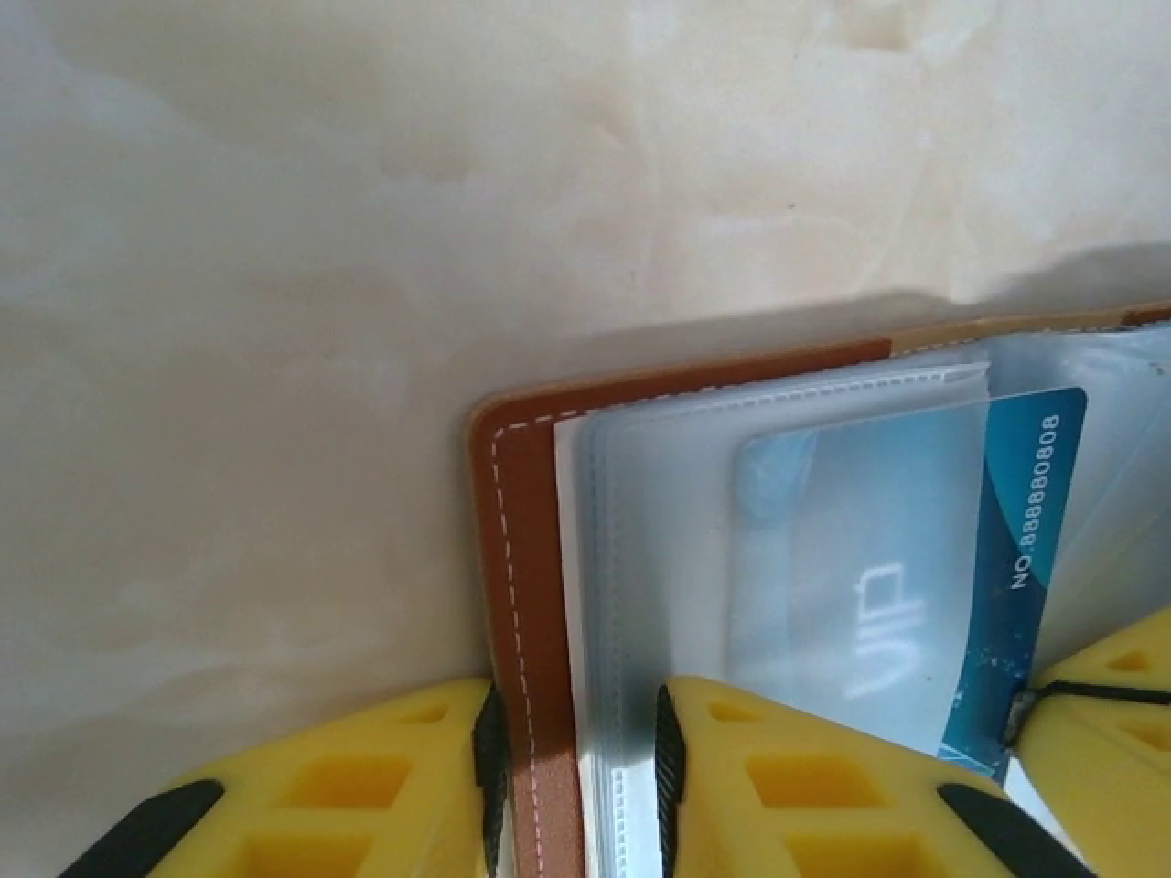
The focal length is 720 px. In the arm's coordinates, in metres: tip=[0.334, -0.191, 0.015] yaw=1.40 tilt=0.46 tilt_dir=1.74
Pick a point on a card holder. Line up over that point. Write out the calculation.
Card holder: at (522, 606)
Going straight down, the gripper lands at: (579, 707)
Gap right in the picture: about -0.008 m
Gap up in the picture: about 0.017 m
Picture right, in the arm's axes = (cos(yaw), sin(yaw)) = (cos(1.40), sin(1.40)) = (0.170, 0.985)
Picture up, in the arm's axes = (-sin(yaw), cos(yaw)) = (-0.985, 0.170)
Move = gap right * picture right + gap up * picture up = -0.008 * (0.170, 0.985) + 0.017 * (-0.985, 0.170) = (-0.018, -0.005) m
Target = tip + move = (0.334, -0.191) + (-0.018, -0.005) = (0.316, -0.196) m
Distance to move = sqrt((-0.018)^2 + (-0.005)^2) = 0.019 m
Lined up already (within 0.02 m)? 0.019 < 0.02, so yes
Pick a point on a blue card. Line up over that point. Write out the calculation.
Blue card: at (1034, 551)
Going straight down, the gripper lands at: (579, 707)
Gap right in the picture: about 0.067 m
Gap up in the picture: about 0.015 m
Picture right, in the arm's axes = (cos(yaw), sin(yaw)) = (cos(1.40), sin(1.40)) = (0.170, 0.985)
Picture up, in the arm's axes = (-sin(yaw), cos(yaw)) = (-0.985, 0.170)
Move = gap right * picture right + gap up * picture up = 0.067 * (0.170, 0.985) + 0.015 * (-0.985, 0.170) = (-0.003, 0.069) m
Target = tip + move = (0.334, -0.191) + (-0.003, 0.069) = (0.331, -0.122) m
Distance to move = sqrt((-0.003)^2 + 0.069^2) = 0.069 m
Lined up already (within 0.02 m)? 0.069 >= 0.02, so no
